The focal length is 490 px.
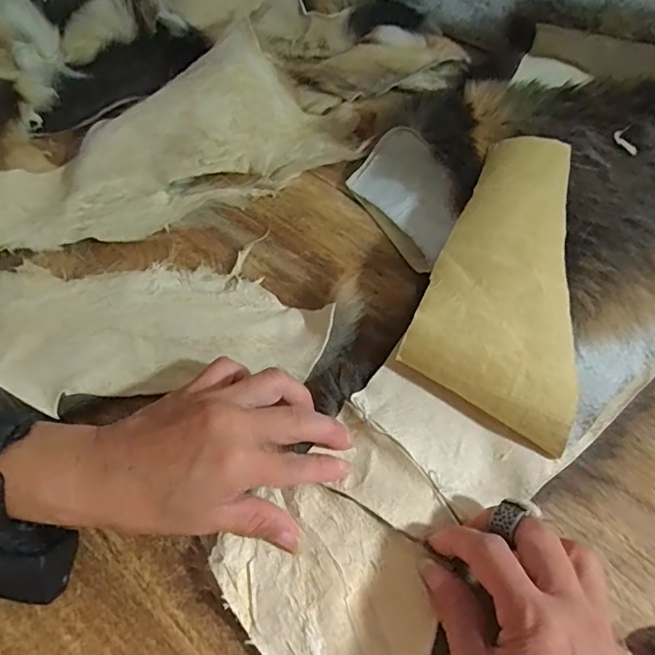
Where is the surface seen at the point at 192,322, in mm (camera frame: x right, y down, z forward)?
(-92, -3, 332)

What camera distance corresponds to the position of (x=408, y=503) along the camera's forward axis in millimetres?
271

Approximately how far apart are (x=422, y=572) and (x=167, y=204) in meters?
0.33

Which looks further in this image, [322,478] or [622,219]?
[622,219]

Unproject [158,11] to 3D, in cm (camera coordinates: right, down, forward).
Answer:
(-16.9, -31.6, 49.0)

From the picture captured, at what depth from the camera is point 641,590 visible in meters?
0.26

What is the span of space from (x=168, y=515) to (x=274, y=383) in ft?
0.28

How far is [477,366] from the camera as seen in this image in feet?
0.94

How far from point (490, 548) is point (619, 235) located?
22.7 centimetres

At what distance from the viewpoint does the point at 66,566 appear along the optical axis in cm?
25.3

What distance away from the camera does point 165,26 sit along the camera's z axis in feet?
1.64

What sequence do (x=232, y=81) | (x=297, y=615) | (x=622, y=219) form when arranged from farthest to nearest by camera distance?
(x=232, y=81) > (x=622, y=219) > (x=297, y=615)

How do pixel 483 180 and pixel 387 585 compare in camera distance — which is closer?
pixel 387 585

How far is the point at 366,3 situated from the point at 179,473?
0.51 metres

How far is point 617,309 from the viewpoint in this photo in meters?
0.31

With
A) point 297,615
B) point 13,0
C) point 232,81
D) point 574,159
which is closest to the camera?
point 297,615

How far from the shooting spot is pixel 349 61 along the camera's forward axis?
0.47 m

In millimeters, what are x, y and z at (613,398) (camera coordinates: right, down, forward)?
(177, 44, 303)

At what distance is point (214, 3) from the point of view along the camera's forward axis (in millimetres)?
486

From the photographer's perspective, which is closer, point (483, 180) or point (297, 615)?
point (297, 615)

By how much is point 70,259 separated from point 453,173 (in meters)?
0.30

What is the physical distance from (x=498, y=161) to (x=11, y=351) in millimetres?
365

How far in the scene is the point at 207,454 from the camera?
22.9cm
